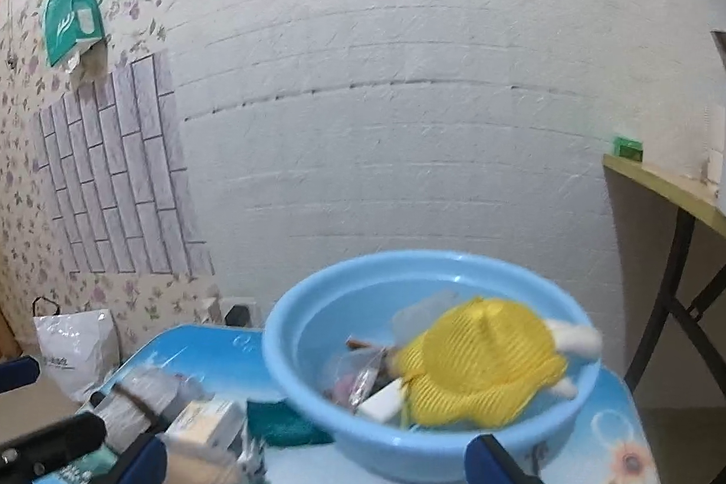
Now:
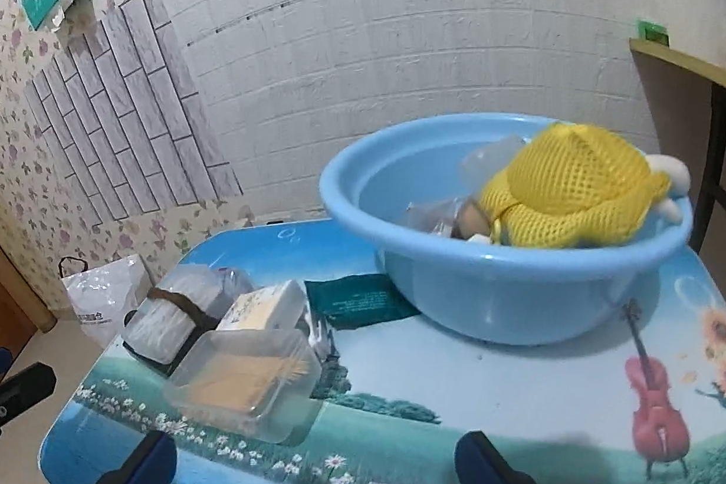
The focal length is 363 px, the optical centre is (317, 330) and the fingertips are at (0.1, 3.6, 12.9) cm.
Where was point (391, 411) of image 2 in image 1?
out of view
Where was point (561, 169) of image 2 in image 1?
[463, 352]
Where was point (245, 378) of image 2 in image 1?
[185, 482]
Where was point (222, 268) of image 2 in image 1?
[179, 374]
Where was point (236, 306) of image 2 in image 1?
[186, 413]
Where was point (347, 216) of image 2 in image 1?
[277, 374]
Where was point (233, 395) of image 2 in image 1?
out of view
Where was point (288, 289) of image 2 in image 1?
[230, 410]
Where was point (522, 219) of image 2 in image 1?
[423, 390]
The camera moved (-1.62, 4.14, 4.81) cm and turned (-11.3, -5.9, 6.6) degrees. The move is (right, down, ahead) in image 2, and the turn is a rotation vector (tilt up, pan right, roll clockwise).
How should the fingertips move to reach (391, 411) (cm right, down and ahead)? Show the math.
Same point in image 1: out of view, so can't triangulate
Depth ≈ 20.0 cm
Right of the camera ≈ 4.3 cm
Down from the camera ≈ 4.6 cm
From the fingertips = (right, down, depth) − fingertips = (4.3, 4.6, 20.0) − (0.1, 3.6, 12.9) = (4.2, 1.0, 7.1) cm
Between the fingers? no
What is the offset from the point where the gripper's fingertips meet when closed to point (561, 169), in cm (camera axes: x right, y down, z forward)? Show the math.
Same point in image 1: (463, 352)
Lens distortion: too large to triangulate
Depth ≈ 12.8 cm
Right of the camera ≈ 11.4 cm
Down from the camera ≈ -7.5 cm
From the fingertips = (right, down, depth) − fingertips = (11.4, -7.5, 12.8) − (0.1, 3.6, 12.9) = (11.3, -11.1, -0.1) cm
Between the fingers? no
